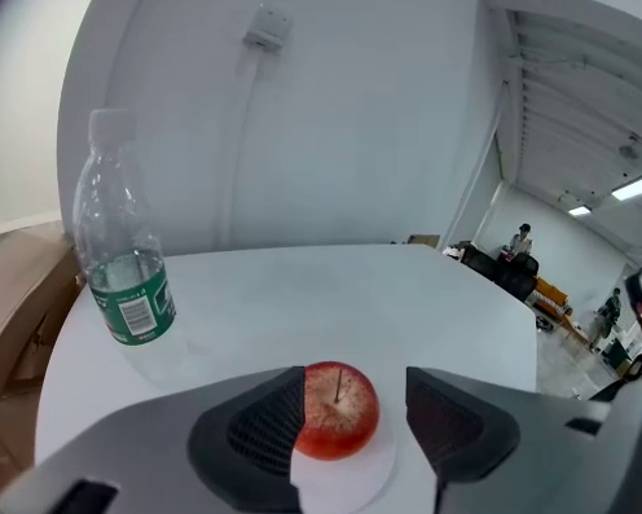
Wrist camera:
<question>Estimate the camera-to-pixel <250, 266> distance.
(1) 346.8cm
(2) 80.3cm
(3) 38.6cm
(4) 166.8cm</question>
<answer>3</answer>
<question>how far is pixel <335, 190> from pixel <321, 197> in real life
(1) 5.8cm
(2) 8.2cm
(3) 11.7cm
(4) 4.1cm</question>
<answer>1</answer>
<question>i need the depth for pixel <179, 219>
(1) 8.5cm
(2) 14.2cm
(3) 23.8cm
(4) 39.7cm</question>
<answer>4</answer>
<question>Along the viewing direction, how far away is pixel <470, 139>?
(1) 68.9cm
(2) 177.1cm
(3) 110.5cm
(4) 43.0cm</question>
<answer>3</answer>
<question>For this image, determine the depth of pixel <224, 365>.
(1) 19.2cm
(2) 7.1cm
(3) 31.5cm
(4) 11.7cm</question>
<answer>1</answer>
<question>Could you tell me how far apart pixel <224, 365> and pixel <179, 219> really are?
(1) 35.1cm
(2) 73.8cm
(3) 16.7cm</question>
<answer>1</answer>
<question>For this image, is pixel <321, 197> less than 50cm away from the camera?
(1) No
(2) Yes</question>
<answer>1</answer>
